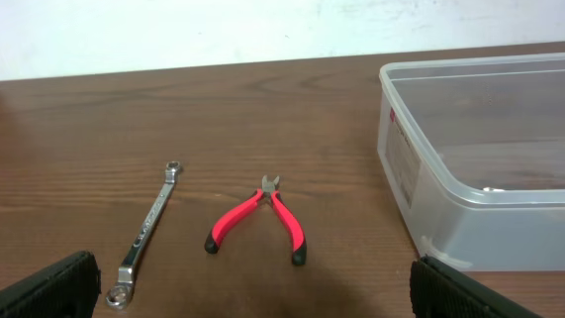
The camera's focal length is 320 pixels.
To give the wrench at 120,292 more sideways clearance from the red pliers at 267,193, which way should the wrench at 120,292 be slid in the image, left or right?
=> left
After the wrench at 120,292 and the red pliers at 267,193 trade places, the wrench at 120,292 ends up on which side of where it started in the image, right or left?
=> right
